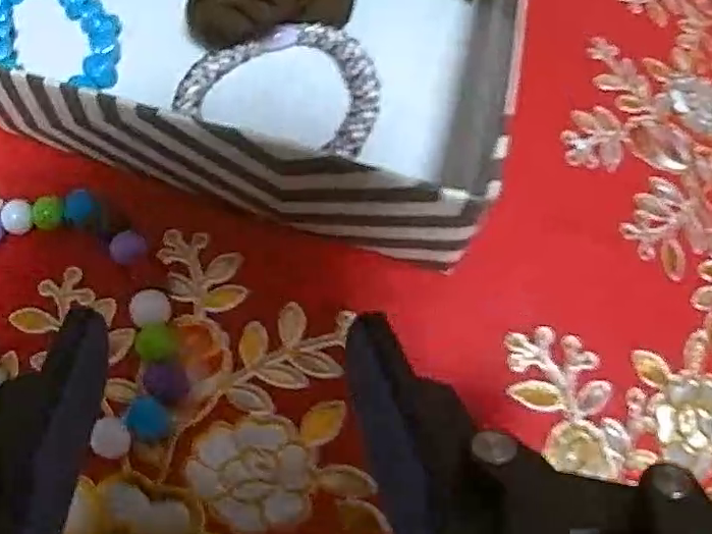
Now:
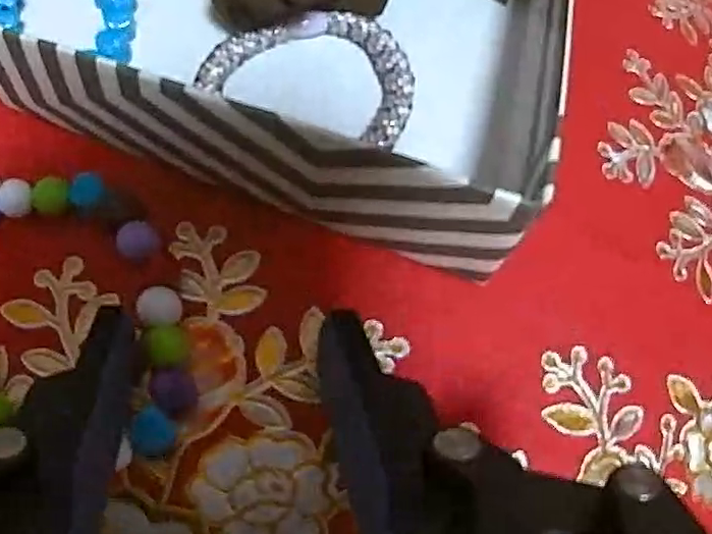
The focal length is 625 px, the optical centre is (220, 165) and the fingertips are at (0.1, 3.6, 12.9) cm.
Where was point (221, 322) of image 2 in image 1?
[207, 319]
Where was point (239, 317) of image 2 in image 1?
[224, 314]
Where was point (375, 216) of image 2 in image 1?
[340, 217]
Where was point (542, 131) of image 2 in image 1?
[493, 129]
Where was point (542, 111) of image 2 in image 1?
[494, 110]
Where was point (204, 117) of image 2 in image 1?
[177, 136]
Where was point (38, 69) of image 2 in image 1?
[29, 99]
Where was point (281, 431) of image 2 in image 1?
[265, 415]
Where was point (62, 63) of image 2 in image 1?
[49, 94]
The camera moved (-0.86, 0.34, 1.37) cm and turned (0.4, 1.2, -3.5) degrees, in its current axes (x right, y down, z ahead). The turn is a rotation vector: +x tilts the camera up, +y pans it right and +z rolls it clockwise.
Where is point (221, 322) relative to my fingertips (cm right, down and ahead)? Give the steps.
Match in image 1: (207, 319)
Lens distortion: small
Corrected for the turn = (207, 319) rotated by (-0.4, -1.2, 3.5) degrees = (184, 322)
Shift in x = 184 - 221 = -37 px
Pixels from centre = 184 - 220 = -36 px
Depth = (focal length · move right - pixels from centre · move ahead) / shift = (625 · (-0.86) - (-36) · 1.37) / (-37) = (-537.5 - (-49.32)) / (-37) = -488.18 / (-37) = 13.2 cm
Right of the camera = (x - centre x) · depth / focal length = (221 - 220) · 13.2 / 625 = 0.0 cm
Down from the camera = (y - centre y) · depth / focal length = (322 - 165) · 13.2 / 625 = 3.3 cm
From the fingertips = (right, down, depth) - fingertips = (0.0, 3.3, 13.2) - (0.1, 3.6, 12.9) = (-0.1, -0.3, 0.3) cm
Between the fingers? yes
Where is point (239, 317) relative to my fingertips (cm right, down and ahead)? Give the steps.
Match in image 1: (224, 314)
Lens distortion: small
Corrected for the turn = (224, 314) rotated by (-0.4, -1.2, 3.5) degrees = (202, 318)
Shift in x = 202 - 239 = -37 px
Pixels from centre = 202 - 220 = -18 px
Depth = (focal length · move right - pixels from centre · move ahead) / shift = (625 · (-0.86) - (-18) · 1.37) / (-37) = (-537.5 - (-24.66)) / (-37) = -512.84 / (-37) = 13.9 cm
Right of the camera = (x - centre x) · depth / focal length = (239 - 220) · 13.9 / 625 = 0.4 cm
Down from the camera = (y - centre y) · depth / focal length = (317 - 165) · 13.9 / 625 = 3.4 cm
From the fingertips = (right, down, depth) - fingertips = (0.4, 3.4, 13.9) - (0.1, 3.6, 12.9) = (0.3, -0.2, 1.0) cm
Between the fingers? maybe
